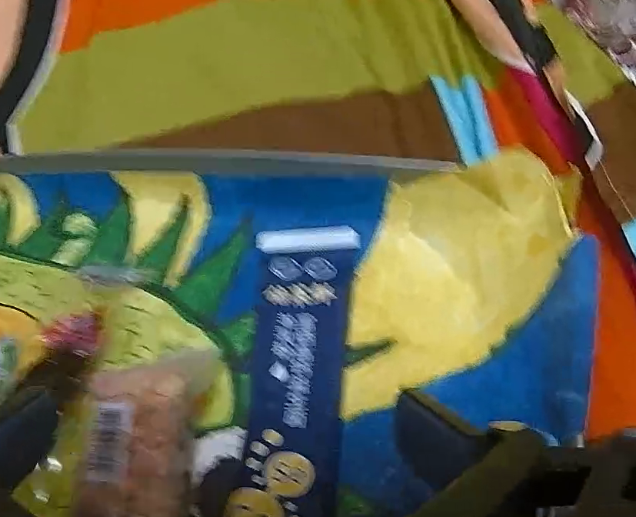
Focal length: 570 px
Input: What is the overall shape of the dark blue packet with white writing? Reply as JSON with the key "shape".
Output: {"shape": "long narrow rectangle"}
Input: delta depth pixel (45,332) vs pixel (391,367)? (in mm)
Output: around 38 mm
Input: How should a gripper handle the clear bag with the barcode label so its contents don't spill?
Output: Grip it gently around the filled part and avoid piercing or tearing the thin plastic.
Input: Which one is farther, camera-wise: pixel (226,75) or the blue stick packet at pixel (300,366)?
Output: pixel (226,75)
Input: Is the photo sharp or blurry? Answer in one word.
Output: Blurry
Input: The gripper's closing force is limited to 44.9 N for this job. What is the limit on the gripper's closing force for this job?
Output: The gripper's closing force is limited to 44.9 N.
